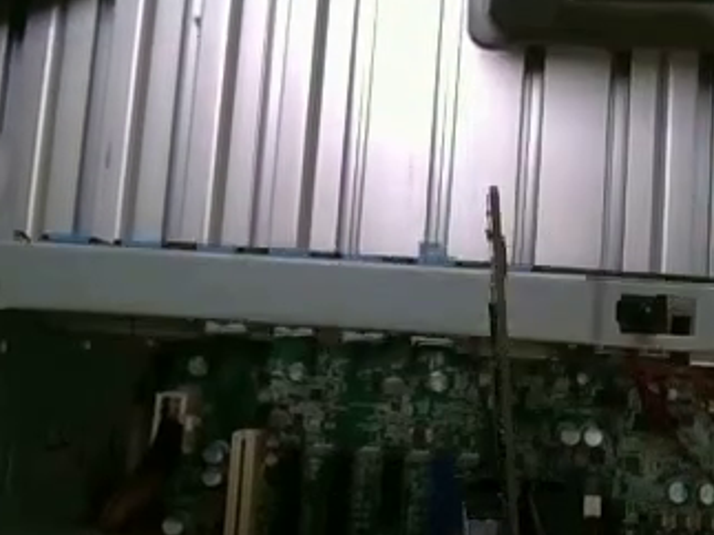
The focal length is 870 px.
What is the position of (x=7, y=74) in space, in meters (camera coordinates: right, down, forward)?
(-0.157, -0.087, 0.407)

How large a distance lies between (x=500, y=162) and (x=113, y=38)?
0.184 m

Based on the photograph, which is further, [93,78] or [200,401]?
[93,78]

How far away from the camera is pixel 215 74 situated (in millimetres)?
398

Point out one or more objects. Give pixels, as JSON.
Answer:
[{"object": "ram", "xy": [498, 317]}]

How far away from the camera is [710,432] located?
1.147ft

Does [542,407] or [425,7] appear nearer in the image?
[542,407]

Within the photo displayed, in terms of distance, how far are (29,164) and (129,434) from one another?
0.133 m

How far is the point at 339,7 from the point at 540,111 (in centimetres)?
10.3

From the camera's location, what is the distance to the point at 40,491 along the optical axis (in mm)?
277

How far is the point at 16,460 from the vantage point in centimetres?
25.9

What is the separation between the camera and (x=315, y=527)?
36.1cm

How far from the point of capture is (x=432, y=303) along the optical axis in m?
0.215

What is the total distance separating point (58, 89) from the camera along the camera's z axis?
403mm

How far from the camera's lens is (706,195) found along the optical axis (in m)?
0.375

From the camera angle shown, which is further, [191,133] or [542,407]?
[191,133]

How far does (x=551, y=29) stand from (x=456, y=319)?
0.214 metres

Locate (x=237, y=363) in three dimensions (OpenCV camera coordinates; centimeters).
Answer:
(-4.9, 4.0, 37.1)
